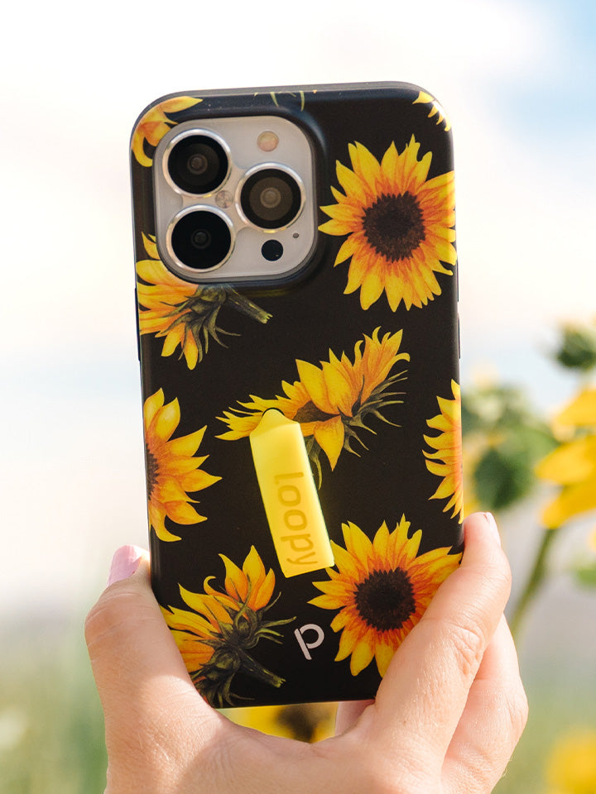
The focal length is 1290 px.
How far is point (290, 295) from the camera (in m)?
0.31
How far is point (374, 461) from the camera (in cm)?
31.4
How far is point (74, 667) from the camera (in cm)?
41.3
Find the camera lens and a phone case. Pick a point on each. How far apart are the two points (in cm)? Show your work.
Camera lens: at (197, 164), depth ≈ 30.9 cm
Phone case: at (319, 381), depth ≈ 31.1 cm
Difference across the image ≈ 6.0 cm
Depth difference = 31.1 - 30.9 = 0.2 cm
Distance = sqrt(difference across the image^2 + depth difference^2) = sqrt(6.0^2 + 0.2^2) = 6.0 cm
